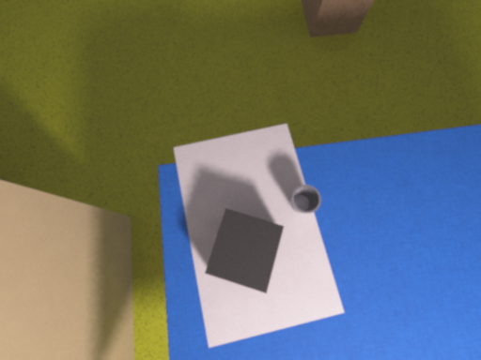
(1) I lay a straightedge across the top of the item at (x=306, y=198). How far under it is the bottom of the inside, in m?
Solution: ~0.049 meters
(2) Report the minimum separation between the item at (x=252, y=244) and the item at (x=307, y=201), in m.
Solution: ~0.044 meters
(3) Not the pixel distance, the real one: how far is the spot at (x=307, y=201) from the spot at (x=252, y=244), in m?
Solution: ~0.165 meters
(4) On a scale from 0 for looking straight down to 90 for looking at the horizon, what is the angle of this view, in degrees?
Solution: ~15°
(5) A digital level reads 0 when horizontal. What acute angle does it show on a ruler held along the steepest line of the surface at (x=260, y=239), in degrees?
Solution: ~0°
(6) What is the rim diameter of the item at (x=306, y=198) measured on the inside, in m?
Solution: ~0.049 meters
